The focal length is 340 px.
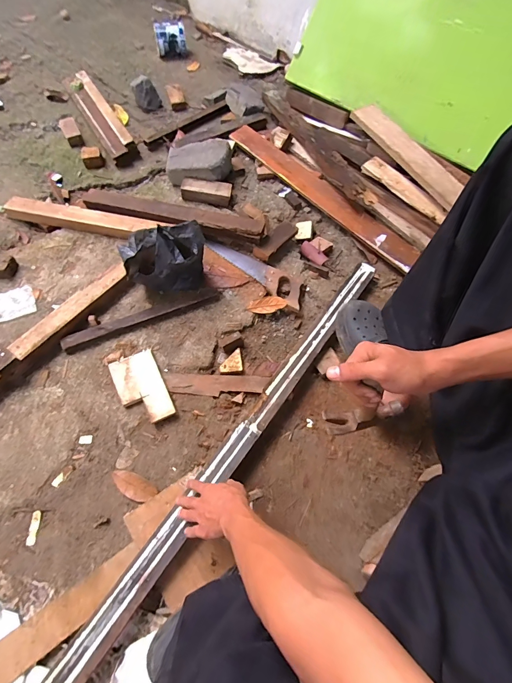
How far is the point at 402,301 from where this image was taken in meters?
0.62

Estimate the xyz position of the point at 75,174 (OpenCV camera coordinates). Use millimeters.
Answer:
(-599, -556, 1146)

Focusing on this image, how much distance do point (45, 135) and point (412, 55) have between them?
127.1cm

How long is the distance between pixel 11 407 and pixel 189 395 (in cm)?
38.6

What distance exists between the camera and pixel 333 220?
1.08 m

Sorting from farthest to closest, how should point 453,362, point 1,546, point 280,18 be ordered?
1. point 280,18
2. point 1,546
3. point 453,362

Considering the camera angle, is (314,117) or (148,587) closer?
(148,587)

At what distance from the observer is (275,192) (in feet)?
3.76

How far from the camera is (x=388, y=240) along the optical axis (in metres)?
1.01

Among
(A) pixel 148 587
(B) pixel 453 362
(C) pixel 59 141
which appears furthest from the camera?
(C) pixel 59 141

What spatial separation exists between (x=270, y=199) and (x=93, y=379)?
2.546 feet

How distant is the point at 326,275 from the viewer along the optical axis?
0.97m

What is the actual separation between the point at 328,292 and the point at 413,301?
1.237ft

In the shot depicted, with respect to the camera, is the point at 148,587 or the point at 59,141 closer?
the point at 148,587

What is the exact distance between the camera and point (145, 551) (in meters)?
0.62

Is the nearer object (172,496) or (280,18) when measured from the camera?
(172,496)

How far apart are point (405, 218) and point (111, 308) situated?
0.89 meters

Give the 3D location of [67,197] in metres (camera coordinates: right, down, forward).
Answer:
(-0.612, -0.466, 1.118)

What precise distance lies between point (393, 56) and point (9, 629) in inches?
69.79

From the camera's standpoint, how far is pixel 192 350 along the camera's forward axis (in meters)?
0.85

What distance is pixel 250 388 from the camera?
0.83 m

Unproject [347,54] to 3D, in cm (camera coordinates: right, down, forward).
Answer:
(34.0, -105.8, 127.3)

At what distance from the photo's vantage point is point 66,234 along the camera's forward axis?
3.306 feet
